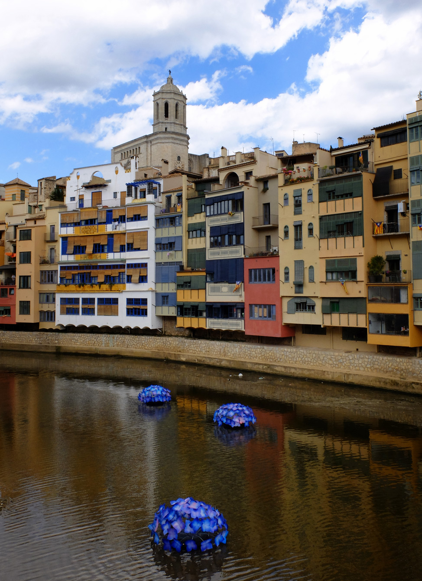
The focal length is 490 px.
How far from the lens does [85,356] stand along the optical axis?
1785 inches

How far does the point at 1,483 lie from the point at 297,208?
25148 millimetres

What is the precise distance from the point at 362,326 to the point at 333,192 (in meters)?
8.87

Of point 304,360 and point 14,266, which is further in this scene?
point 14,266

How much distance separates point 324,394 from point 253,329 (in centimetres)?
995

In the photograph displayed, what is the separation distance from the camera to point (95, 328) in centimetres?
4891

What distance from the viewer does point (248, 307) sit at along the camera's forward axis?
37.3 metres

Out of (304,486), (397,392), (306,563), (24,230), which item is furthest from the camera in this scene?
(24,230)

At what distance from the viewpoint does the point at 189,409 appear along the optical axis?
26.5 metres

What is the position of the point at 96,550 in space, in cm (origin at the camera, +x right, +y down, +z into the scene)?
(-289, 655, 1233)

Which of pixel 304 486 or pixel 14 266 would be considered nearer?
pixel 304 486

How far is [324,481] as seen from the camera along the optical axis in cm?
1662

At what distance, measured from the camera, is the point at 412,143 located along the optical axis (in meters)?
27.6

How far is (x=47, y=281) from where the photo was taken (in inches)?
1984

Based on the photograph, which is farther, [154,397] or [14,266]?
[14,266]

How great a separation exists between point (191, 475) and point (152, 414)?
901 centimetres

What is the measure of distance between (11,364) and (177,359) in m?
14.3

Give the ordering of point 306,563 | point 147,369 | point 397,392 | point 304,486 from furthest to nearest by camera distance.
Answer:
point 147,369 > point 397,392 > point 304,486 > point 306,563

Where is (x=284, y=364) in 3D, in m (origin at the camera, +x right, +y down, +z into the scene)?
(4.97, 4.99, 32.91)

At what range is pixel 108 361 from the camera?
42312 mm

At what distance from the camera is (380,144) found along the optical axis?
3088 cm

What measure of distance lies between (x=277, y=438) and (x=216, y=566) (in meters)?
10.1

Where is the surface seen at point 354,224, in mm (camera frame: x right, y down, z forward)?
(8958, -4106, 30625)
